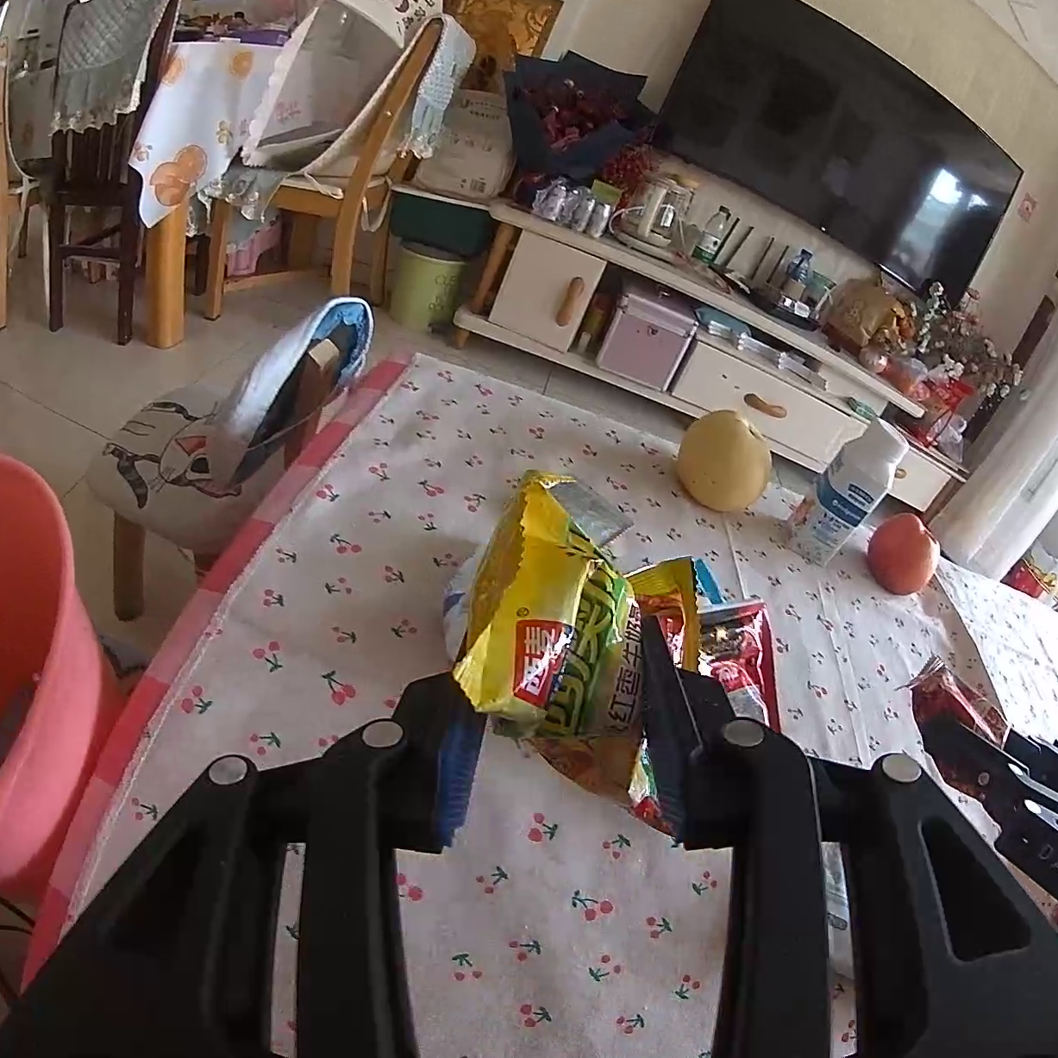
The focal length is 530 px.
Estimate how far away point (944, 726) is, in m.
0.16
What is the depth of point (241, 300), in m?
1.31
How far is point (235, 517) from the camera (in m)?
0.47
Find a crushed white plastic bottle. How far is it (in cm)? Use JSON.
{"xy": [857, 479], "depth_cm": 38.6}
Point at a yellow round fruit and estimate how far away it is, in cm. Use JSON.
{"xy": [723, 456], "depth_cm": 40.2}
